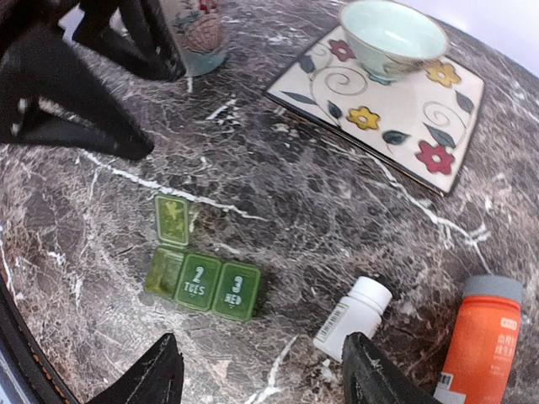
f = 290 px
Without any mirroring error, which side of the gripper does the orange bottle seen at (476, 370) show up on in the camera image, right or left?
=> right
If a crop mistakenly cut the orange bottle seen at (476, 370) out of the photo, which half was removed, left or right?
=> right
To drag the floral tray seen at (414, 122) toward the middle of the image, which side of it do you hold, left or right?
=> left
